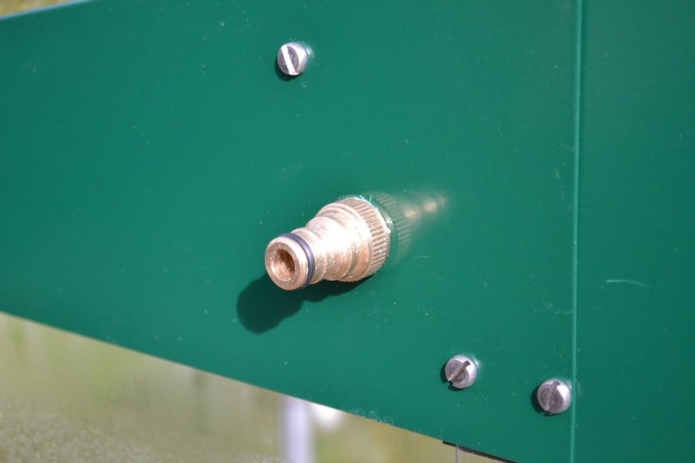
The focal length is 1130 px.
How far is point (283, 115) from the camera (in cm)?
36.2
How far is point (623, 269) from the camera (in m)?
0.30
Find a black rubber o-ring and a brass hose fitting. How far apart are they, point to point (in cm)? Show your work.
Black rubber o-ring: at (306, 253), depth ≈ 32.3 cm
Brass hose fitting: at (330, 247), depth ≈ 33.0 cm
Gap across the image ≈ 0.7 cm
Depth gap = 33.0 - 32.3 = 0.7 cm
Straight-line distance = √(gap across the image² + depth gap²) = √(0.7² + 0.7²) = 1.0 cm
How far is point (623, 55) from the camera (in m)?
0.30
